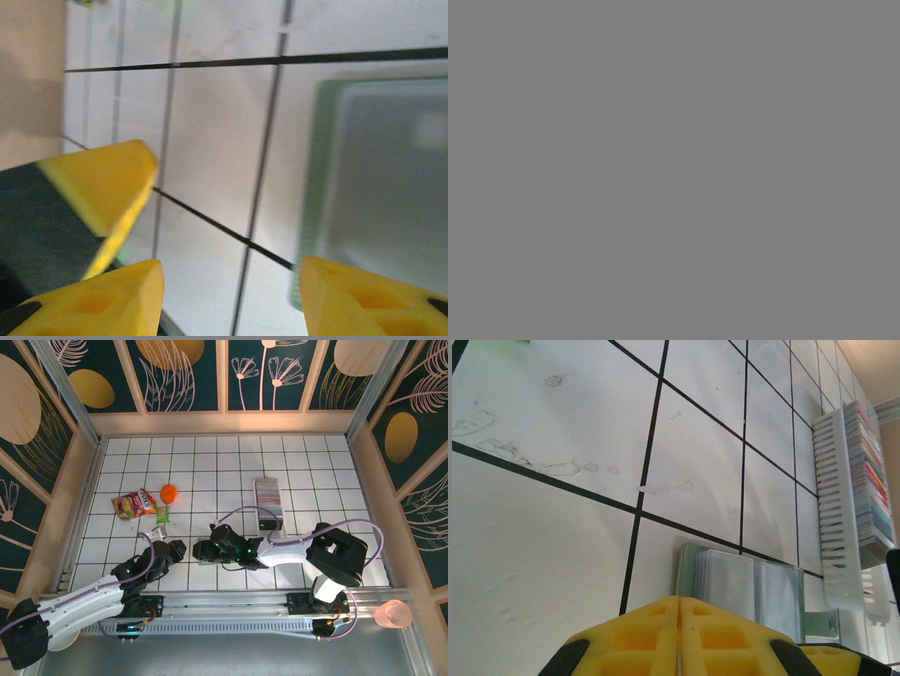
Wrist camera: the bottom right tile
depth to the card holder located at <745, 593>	8 in.
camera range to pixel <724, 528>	8 in.
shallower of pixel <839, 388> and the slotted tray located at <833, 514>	The slotted tray located at <833, 514>.
